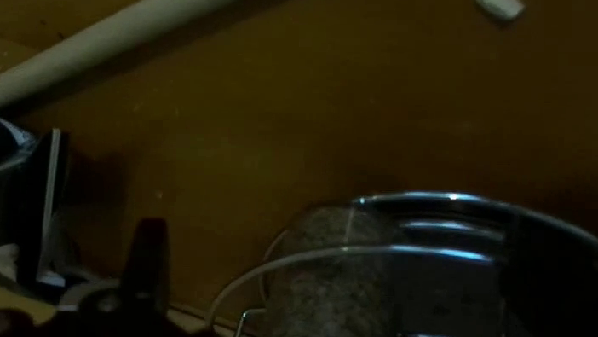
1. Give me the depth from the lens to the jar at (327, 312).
around 0.194 m
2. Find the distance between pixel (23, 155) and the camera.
around 0.208 m
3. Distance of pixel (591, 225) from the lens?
around 0.226 m
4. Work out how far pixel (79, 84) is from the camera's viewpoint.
around 0.234 m
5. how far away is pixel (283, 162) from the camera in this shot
around 0.239 m
